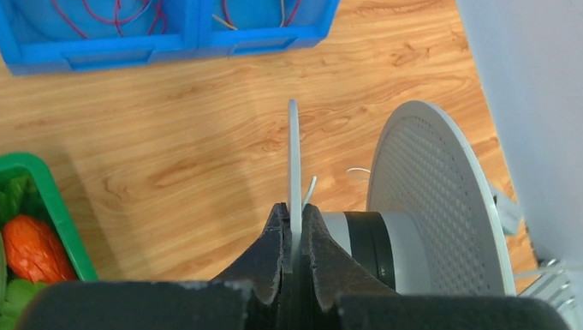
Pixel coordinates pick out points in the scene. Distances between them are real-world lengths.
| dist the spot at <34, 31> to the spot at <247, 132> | 0.222 metres. |
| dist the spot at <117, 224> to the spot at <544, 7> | 0.679 metres. |
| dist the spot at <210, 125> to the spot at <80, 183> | 0.138 metres. |
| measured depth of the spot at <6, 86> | 0.333 metres. |
